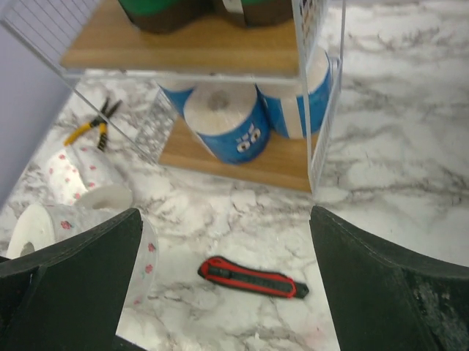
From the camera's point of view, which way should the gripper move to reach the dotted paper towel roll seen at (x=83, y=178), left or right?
left
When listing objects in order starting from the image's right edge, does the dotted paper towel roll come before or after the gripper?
after
